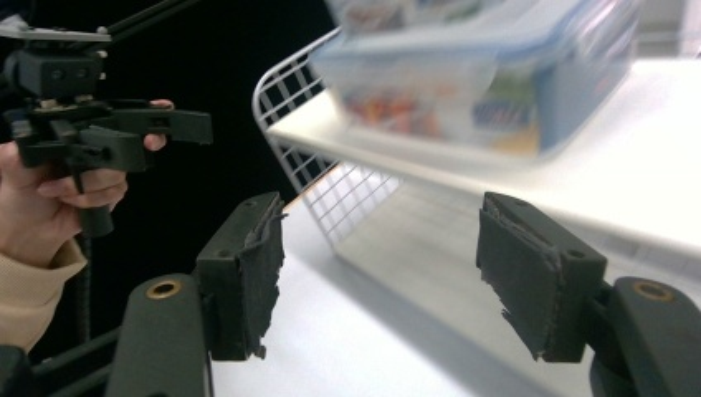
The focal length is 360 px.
If I'm looking through this camera, how far away is the spot at (405, 374)?
~340 mm
What distance is the spot at (179, 283) from the camera at?
~69 mm
Work out how far the spot at (443, 144) is from the camera's viewpoint.
~227 mm
farther from camera: the spot at (303, 119) or the spot at (356, 159)?
The spot at (303, 119)
For this image, determine the depth of the spot at (442, 361).
~336 mm
So how far away from us is the spot at (430, 133) in this picture?
~229 mm
